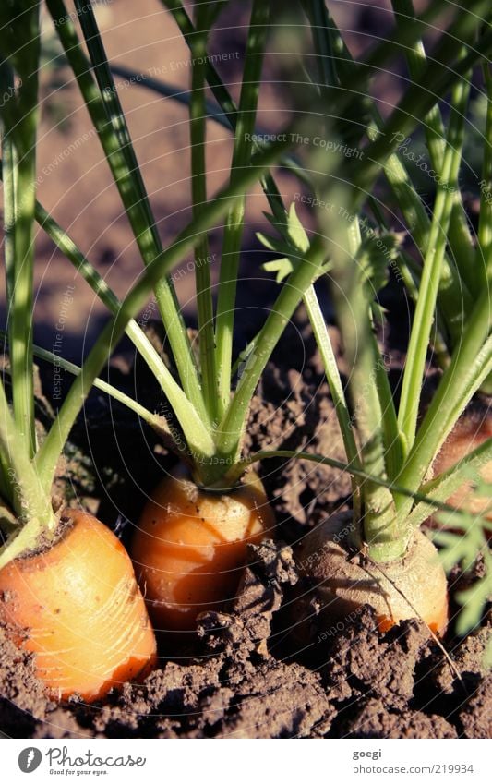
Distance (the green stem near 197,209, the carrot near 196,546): 86 mm
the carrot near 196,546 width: 29 mm
